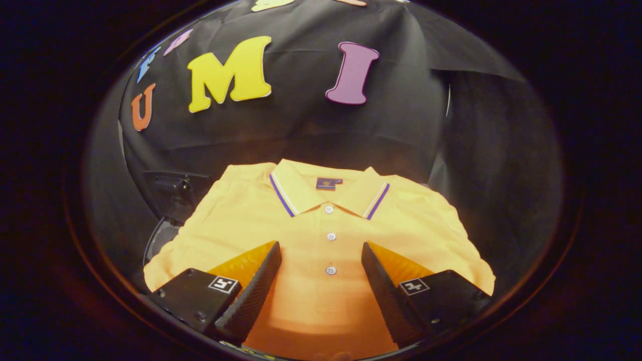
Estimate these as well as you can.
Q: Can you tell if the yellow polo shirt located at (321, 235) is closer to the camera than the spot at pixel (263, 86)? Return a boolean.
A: true
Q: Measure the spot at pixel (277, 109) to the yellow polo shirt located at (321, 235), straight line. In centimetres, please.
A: ~50.9 centimetres
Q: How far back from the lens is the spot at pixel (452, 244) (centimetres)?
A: ~12.4 centimetres
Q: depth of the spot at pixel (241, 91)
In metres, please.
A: ~0.409 metres
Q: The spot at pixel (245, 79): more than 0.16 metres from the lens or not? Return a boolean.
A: true
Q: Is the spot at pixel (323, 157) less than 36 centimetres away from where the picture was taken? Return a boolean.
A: false
